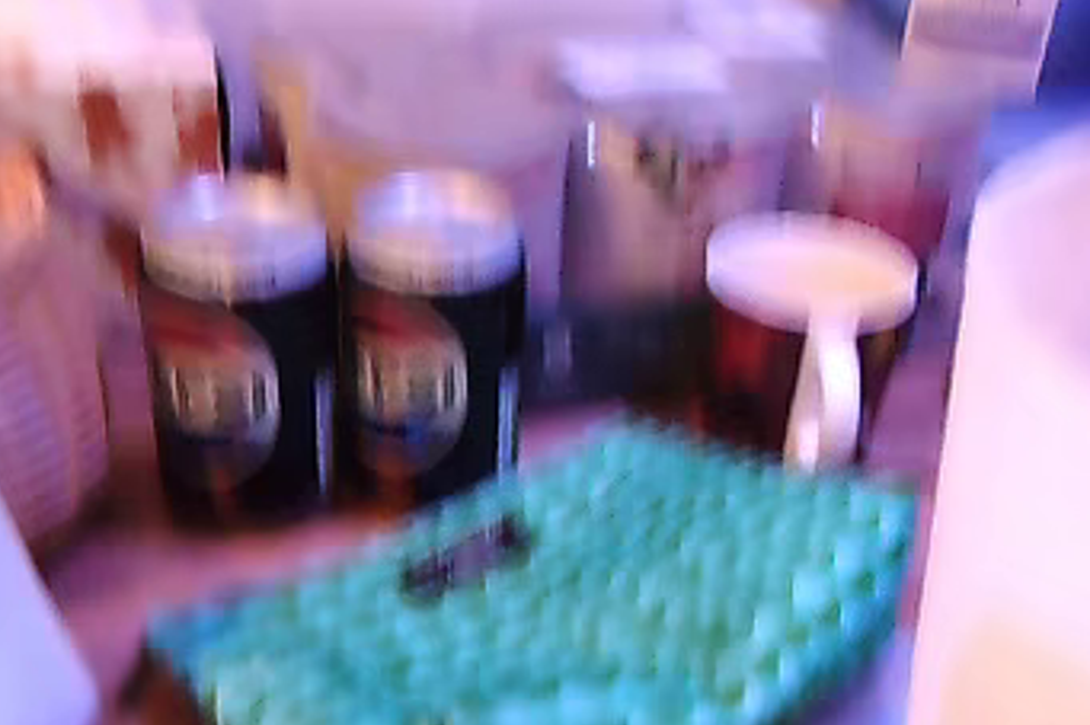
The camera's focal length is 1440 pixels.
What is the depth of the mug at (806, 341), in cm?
54.0
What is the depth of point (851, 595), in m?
0.432
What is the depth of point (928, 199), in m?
0.622
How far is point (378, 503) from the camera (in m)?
0.522
